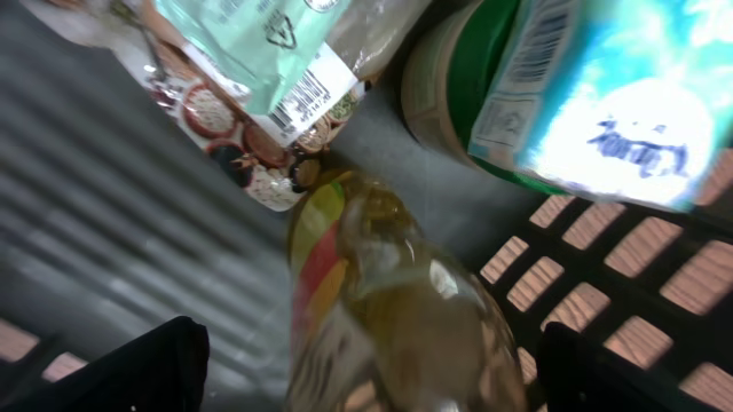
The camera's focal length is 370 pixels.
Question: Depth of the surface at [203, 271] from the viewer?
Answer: ~186 mm

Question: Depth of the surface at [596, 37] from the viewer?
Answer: ~72 mm

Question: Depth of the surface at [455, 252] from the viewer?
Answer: ~207 mm

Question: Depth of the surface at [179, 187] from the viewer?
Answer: ~173 mm

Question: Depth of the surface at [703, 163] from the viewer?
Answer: ~86 mm

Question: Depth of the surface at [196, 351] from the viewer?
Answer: ~95 mm

